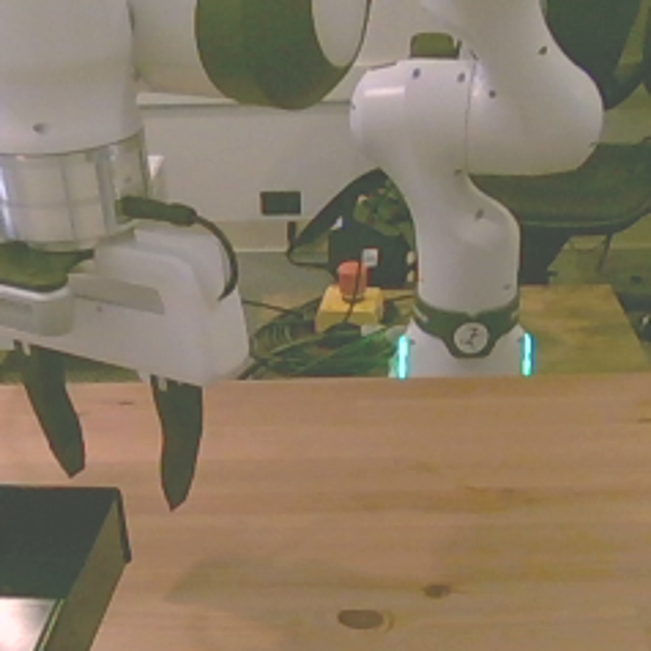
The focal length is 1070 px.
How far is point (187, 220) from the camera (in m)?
0.54
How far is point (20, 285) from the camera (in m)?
0.62
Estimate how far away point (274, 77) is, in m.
0.54
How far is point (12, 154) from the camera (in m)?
0.54
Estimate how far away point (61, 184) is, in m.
0.54
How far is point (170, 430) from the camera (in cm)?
61.5
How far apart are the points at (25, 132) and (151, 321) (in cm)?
11.2
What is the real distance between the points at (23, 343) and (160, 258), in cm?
14.6
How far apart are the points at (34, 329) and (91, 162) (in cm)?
12.7
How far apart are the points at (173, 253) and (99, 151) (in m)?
0.06
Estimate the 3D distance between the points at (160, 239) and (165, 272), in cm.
2.1
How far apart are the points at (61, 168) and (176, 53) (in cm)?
8.8
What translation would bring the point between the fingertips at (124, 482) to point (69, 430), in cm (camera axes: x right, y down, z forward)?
-3.6, -3.3, 0.5
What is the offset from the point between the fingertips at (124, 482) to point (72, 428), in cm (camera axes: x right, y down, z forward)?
-3.4, -3.5, 0.7
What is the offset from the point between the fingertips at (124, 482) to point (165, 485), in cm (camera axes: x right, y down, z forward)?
3.1, 0.1, -4.0
